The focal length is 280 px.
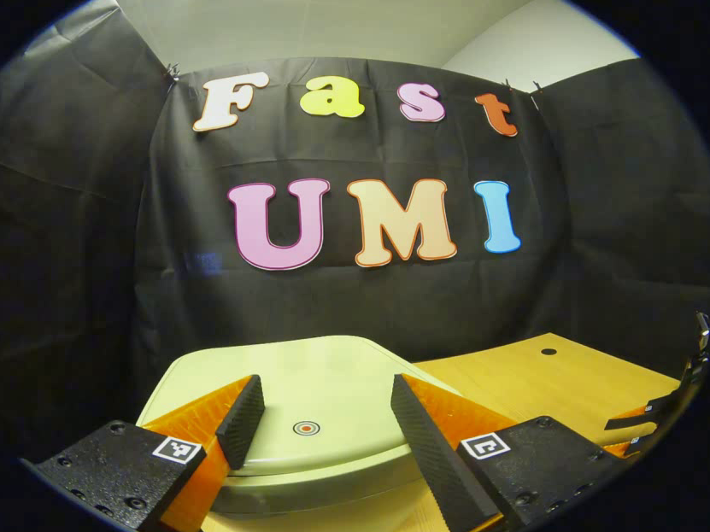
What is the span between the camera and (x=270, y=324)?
719mm

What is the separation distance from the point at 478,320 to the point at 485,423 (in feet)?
2.69

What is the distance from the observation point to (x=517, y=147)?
835 mm

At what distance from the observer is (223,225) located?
2.211 ft

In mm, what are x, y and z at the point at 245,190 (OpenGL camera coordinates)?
(-299, 241, -677)

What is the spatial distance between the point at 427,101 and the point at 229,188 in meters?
0.78

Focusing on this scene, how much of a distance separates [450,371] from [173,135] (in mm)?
1154

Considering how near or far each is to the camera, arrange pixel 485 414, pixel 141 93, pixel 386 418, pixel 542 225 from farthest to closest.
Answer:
pixel 542 225 → pixel 141 93 → pixel 386 418 → pixel 485 414

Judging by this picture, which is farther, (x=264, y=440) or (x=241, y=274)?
(x=241, y=274)

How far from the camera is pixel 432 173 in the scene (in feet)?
2.61

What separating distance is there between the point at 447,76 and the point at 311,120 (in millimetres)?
653

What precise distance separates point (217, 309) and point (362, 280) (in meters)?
0.43

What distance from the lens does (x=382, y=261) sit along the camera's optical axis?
2.503 ft

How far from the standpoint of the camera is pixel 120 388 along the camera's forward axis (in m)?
0.42

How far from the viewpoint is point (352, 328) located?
2.483 ft

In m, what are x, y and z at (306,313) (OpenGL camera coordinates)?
(-0.134, -0.153, -0.733)

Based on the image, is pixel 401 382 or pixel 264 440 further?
pixel 401 382

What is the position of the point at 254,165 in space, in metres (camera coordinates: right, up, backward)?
(-0.281, 0.329, -0.680)

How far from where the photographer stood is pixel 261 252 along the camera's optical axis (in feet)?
2.29

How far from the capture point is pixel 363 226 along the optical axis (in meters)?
0.75

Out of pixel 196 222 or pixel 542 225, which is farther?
pixel 542 225

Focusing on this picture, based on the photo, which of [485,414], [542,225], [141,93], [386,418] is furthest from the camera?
[542,225]

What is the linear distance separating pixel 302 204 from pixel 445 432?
0.70m
